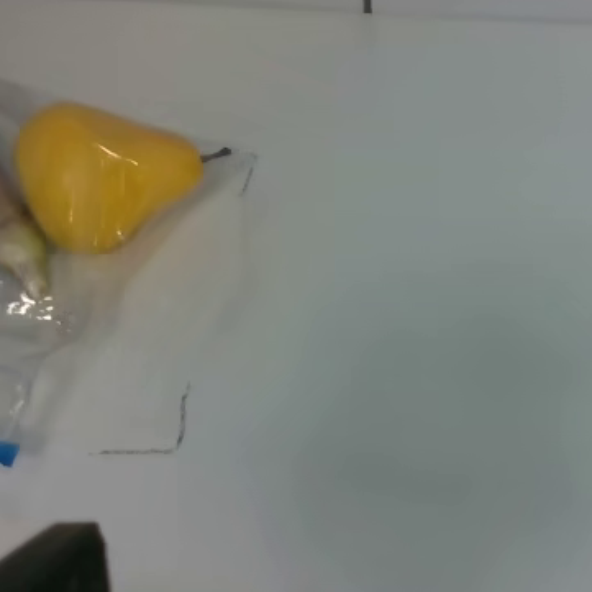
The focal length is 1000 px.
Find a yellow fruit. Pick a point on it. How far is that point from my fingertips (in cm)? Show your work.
Where the fingertips would meet: at (463, 582), depth ~ 12.0 cm
Yellow fruit: at (97, 177), depth ~ 50.4 cm
Forward = object depth - fingertip depth = 50.4 - 12.0 = 38.4 cm
Right of the fingertips ~ -17.5 cm
Down from the fingertips ~ -10.8 cm
Distance = sqrt(forward**2 + right**2 + down**2) = sqrt(38.4**2 + (-17.5)**2 + (-10.8)**2) = 43.6 cm
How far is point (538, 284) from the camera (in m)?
0.529
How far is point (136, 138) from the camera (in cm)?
51.5
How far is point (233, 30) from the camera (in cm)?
68.1
